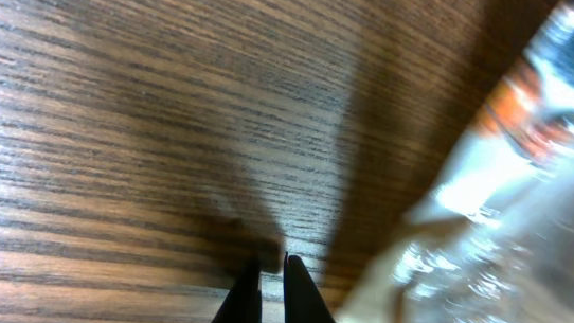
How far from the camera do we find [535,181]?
0.131 meters

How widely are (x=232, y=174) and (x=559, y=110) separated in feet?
0.378

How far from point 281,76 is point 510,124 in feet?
0.271

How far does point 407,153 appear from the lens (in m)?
0.102

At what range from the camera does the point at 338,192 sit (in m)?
0.097

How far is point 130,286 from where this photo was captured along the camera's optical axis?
3.30 inches

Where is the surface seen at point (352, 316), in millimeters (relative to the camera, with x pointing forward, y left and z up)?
(123, -23, -55)

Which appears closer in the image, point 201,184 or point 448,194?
point 201,184

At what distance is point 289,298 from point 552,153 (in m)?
0.117

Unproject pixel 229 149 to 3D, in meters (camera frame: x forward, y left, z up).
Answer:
(0.079, 0.013, 0.003)

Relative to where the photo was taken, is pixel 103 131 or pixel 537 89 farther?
pixel 537 89

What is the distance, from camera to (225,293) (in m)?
0.097

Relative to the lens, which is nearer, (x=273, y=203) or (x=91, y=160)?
(x=91, y=160)

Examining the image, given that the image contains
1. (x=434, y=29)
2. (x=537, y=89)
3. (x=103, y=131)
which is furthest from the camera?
(x=537, y=89)

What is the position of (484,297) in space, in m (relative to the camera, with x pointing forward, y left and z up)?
(0.153, -0.086, -0.059)

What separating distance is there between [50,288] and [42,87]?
0.151ft

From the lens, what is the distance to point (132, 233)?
0.078 meters

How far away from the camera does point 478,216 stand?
12.6 cm

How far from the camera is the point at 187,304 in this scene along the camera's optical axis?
0.093 m

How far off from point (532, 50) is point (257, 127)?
0.088 m

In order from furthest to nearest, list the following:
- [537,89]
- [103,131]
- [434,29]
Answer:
[537,89]
[434,29]
[103,131]

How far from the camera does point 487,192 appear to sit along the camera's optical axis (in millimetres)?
122
